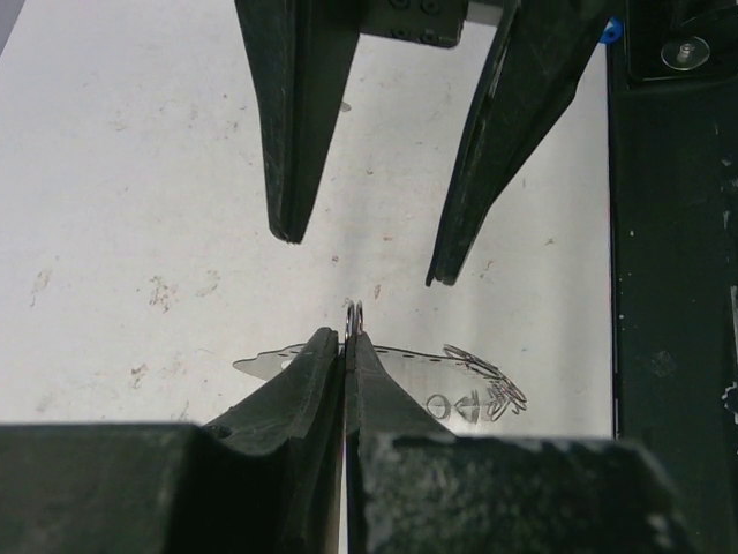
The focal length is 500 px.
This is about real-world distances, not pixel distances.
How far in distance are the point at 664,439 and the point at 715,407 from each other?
0.033 metres

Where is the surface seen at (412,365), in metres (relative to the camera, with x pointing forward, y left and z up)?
(0.338, -0.029, -0.060)

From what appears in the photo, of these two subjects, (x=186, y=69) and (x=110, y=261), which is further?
(x=186, y=69)

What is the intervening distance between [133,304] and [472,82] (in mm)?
342

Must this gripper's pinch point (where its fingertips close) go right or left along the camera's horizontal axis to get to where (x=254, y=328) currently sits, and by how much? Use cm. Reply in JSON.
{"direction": "left", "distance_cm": 8.2}

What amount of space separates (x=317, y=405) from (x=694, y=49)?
1.322 feet

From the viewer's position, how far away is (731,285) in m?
0.302

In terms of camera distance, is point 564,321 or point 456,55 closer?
point 564,321

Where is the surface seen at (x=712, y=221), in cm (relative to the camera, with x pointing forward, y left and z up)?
(31.8, -21.8, 3.5)

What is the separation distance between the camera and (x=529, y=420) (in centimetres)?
30.9

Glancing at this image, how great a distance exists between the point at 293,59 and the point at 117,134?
18.36 inches

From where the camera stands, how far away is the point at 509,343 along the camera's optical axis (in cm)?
32.9

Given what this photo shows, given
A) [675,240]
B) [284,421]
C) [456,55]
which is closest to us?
[284,421]

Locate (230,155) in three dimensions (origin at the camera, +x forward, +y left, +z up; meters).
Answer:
(0.456, 0.127, 0.111)

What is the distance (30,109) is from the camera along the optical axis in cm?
56.8

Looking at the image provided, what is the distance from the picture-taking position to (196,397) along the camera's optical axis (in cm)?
38.0

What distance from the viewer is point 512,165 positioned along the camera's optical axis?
0.123 meters

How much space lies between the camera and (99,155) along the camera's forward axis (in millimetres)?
506

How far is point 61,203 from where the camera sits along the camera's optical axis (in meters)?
0.499

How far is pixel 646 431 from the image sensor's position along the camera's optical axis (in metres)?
0.290

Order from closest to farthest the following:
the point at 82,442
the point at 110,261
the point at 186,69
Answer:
the point at 82,442 → the point at 110,261 → the point at 186,69

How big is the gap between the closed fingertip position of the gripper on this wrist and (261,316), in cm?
25.1

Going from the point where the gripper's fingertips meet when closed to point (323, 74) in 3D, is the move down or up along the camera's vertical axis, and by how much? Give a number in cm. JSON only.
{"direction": "up", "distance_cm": 7.5}

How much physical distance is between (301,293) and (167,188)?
0.184 metres

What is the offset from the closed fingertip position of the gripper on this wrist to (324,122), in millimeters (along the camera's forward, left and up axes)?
(0, 6, 65)

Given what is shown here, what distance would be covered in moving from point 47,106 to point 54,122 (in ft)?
0.102
